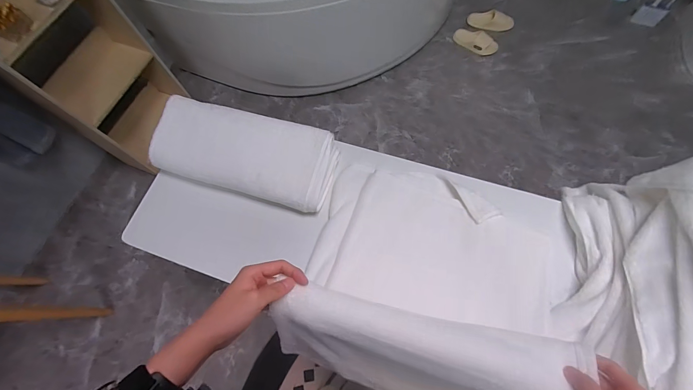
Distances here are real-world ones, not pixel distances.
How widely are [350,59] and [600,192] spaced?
1591 millimetres

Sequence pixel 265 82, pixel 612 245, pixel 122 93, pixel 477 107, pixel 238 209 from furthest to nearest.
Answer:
pixel 265 82 → pixel 477 107 → pixel 122 93 → pixel 238 209 → pixel 612 245

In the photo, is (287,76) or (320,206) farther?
(287,76)

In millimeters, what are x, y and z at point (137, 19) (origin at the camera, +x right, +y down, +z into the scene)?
(-977, -819, 1492)

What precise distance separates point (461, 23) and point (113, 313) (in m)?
2.440

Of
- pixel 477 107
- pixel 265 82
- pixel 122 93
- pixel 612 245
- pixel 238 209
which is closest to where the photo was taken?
pixel 612 245

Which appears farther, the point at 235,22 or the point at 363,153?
the point at 235,22

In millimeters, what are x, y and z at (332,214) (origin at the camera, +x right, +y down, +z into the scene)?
(-31, 44, 716)

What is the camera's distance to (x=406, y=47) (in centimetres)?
198.0

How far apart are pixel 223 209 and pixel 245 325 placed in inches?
17.31

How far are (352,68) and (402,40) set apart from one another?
0.339 meters

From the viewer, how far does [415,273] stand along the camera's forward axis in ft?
2.174

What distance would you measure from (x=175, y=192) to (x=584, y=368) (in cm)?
80.3

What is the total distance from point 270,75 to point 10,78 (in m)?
1.162

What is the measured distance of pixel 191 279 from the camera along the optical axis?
1.509m

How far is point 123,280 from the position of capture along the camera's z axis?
1482 mm

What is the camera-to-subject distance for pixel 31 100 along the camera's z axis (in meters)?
1.087

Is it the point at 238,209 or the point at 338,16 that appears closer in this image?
the point at 238,209

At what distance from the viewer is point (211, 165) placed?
73.4cm

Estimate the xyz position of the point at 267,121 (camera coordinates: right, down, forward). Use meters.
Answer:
(-0.180, -0.167, 0.725)

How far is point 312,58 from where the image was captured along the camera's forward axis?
192.4 cm

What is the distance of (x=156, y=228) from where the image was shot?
724 millimetres

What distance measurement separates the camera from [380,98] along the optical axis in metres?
1.625
